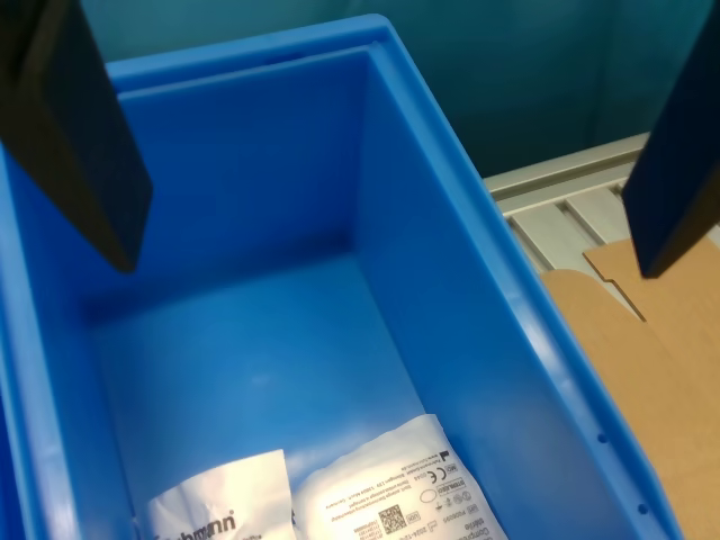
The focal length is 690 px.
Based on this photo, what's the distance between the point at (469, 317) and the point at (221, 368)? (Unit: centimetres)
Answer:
12.6
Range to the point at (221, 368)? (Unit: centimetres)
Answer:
30.8
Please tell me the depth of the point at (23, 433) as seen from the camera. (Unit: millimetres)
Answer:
170
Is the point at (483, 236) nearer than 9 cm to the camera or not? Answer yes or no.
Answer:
no
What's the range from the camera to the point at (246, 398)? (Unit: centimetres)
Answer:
30.2
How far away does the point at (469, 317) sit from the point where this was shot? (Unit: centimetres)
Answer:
23.5
